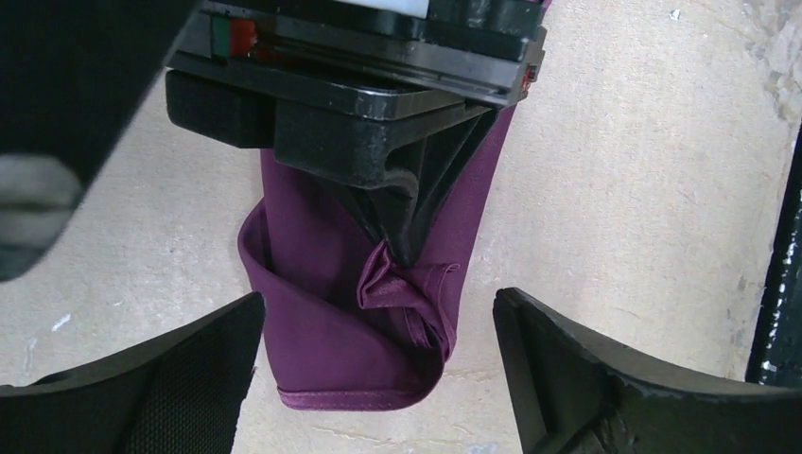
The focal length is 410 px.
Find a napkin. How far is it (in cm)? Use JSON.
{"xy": [322, 322], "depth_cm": 16.6}
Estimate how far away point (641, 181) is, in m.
0.217
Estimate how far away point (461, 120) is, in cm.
10.7
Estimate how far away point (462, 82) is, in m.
0.064
